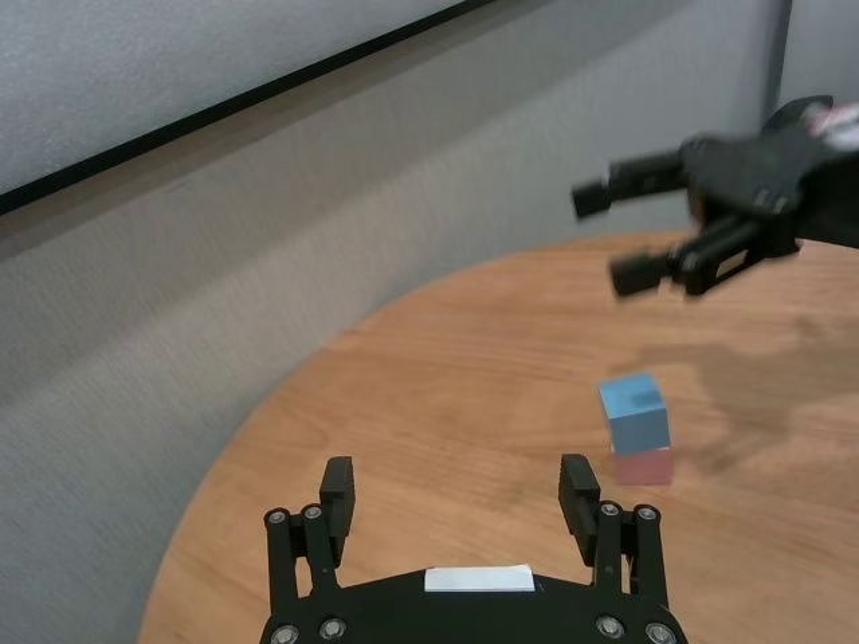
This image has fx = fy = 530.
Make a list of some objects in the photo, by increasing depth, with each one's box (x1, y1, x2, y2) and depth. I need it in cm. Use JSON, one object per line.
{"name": "blue cube", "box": [600, 373, 671, 456], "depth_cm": 28.0}
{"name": "red cube", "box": [613, 448, 674, 486], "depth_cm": 29.7}

